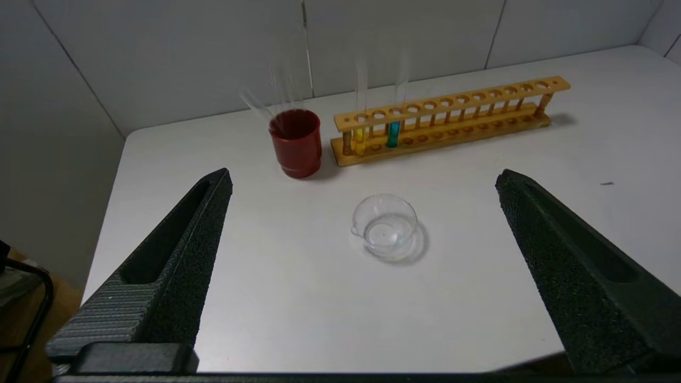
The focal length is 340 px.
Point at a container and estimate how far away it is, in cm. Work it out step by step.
Position in the image: (385, 225)
Opposite edges: (355, 210), (411, 238)
Size in pixels = sqrt((411 - 355)^2 + (238 - 210)^2) = 63 px
Physical size: about 9.2 cm
Distance from the camera = focal length * physical size / size in pixels = 340 * 9.2 / 63 = 49.7 cm
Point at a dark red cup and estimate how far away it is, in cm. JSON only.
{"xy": [296, 141], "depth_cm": 50.9}
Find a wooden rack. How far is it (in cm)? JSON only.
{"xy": [463, 114], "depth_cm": 60.3}
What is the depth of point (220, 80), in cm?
66.4
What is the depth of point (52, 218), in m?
0.86
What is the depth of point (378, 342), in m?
0.40
